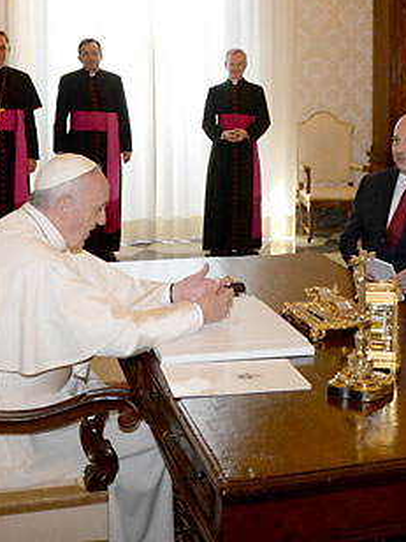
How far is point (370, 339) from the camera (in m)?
2.330
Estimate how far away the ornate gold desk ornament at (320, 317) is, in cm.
282.8
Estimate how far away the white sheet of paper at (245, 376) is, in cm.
223.6
